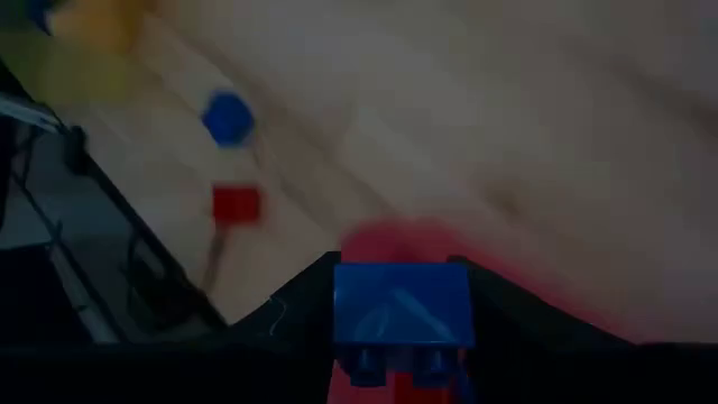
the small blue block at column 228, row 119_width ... 3.9 cm
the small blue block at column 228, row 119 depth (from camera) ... 28.7 cm
